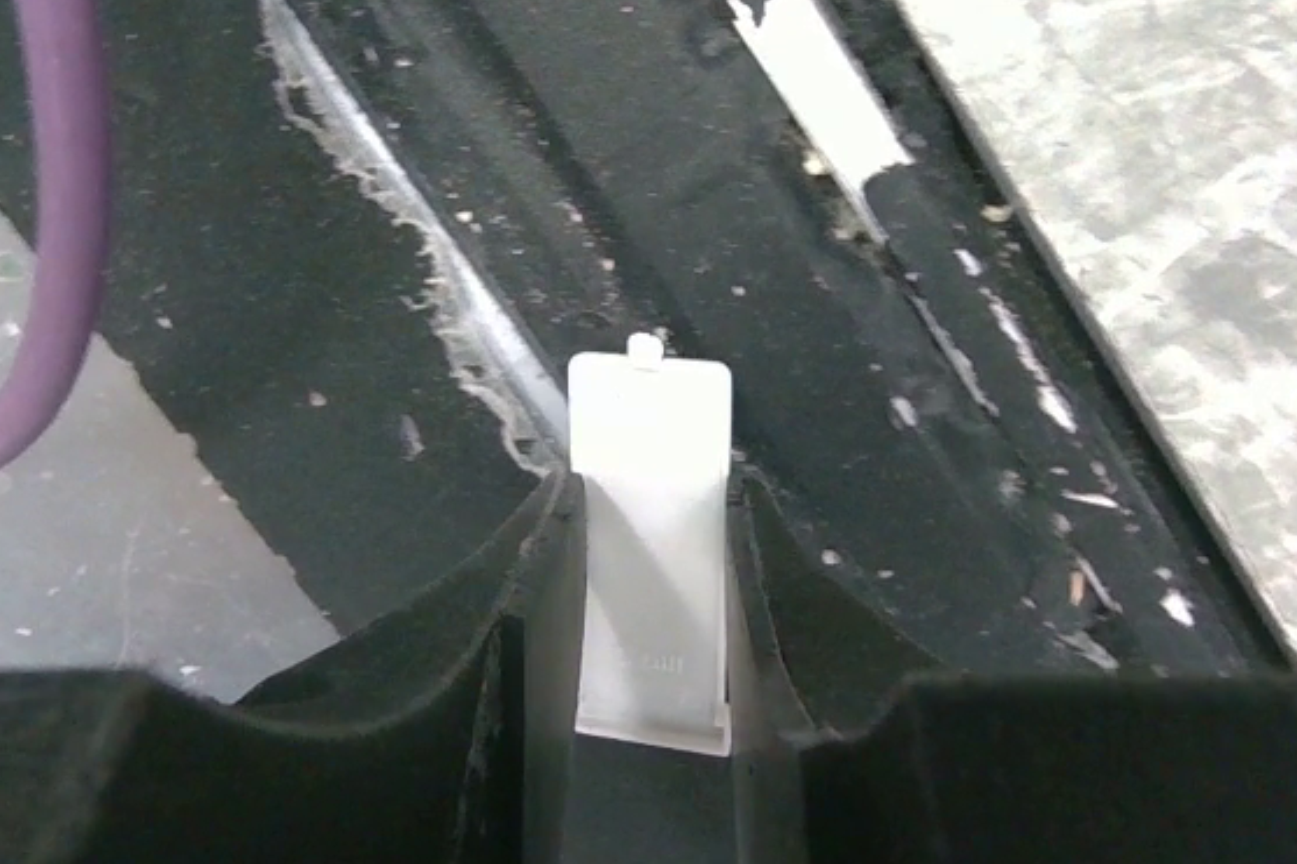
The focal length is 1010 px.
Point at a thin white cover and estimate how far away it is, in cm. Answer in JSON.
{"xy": [648, 429], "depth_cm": 14.0}
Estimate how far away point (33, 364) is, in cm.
12.0
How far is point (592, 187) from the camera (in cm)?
14.7
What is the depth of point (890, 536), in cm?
15.5
